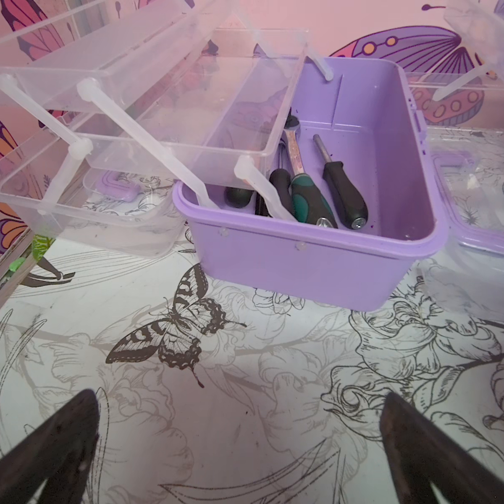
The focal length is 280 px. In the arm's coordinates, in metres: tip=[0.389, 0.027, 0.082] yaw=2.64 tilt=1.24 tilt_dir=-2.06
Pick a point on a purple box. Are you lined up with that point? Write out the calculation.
Purple box: at (341, 266)
Spot straight below the gripper: (245, 456)
Offset right in the image ~ 0.060 m
Offset up in the image ~ 0.080 m
Image right, in the arm's axes = (cos(yaw), sin(yaw)) = (cos(2.64), sin(2.64)) = (-0.877, 0.481)
Image up, in the arm's axes = (-sin(yaw), cos(yaw)) = (-0.481, -0.877)
Move = offset right * image right + offset up * image up = 0.060 * (-0.877, 0.481) + 0.080 * (-0.481, -0.877) = (-0.091, -0.041) m
New position = tip + move = (0.389, 0.027) + (-0.091, -0.041) = (0.298, -0.014) m
Length of the move = sqrt((-0.091)**2 + (-0.041)**2) = 0.100 m
Lined up (within 0.02 m)? 0.100 >= 0.02, so no
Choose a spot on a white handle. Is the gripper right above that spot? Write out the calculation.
White handle: at (89, 90)
Spot straight below the gripper: (245, 456)
Offset right in the image ~ -0.075 m
Offset up in the image ~ 0.125 m
Image right, in the arm's axes = (cos(yaw), sin(yaw)) = (cos(2.64), sin(2.64)) = (-0.877, 0.481)
Image up, in the arm's axes = (-sin(yaw), cos(yaw)) = (-0.481, -0.877)
Move = offset right * image right + offset up * image up = -0.075 * (-0.877, 0.481) + 0.125 * (-0.481, -0.877) = (0.006, -0.146) m
New position = tip + move = (0.389, 0.027) + (0.006, -0.146) = (0.395, -0.119) m
Length of the move = sqrt(0.006**2 + (-0.146)**2) = 0.146 m
Lined up (within 0.02 m)? 0.146 >= 0.02, so no
